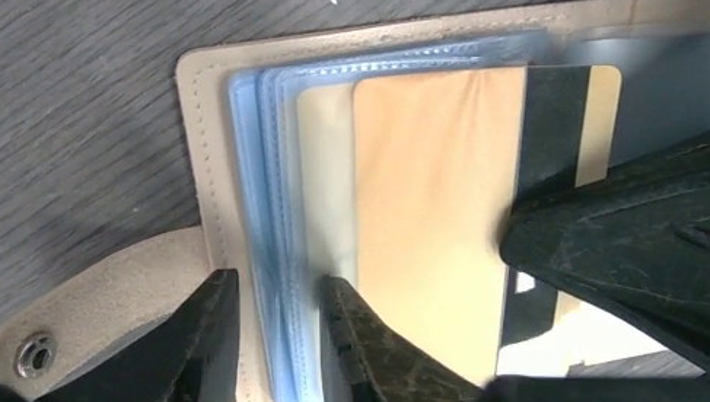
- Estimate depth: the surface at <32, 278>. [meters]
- 0.141 m from the camera.
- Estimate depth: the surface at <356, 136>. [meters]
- 0.141 m from the camera.
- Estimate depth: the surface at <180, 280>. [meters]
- 0.148 m from the camera.
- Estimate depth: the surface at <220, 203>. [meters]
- 0.143 m from the camera.
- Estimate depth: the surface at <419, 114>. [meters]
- 0.142 m from the camera.
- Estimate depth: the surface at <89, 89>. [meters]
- 0.126 m from the camera.
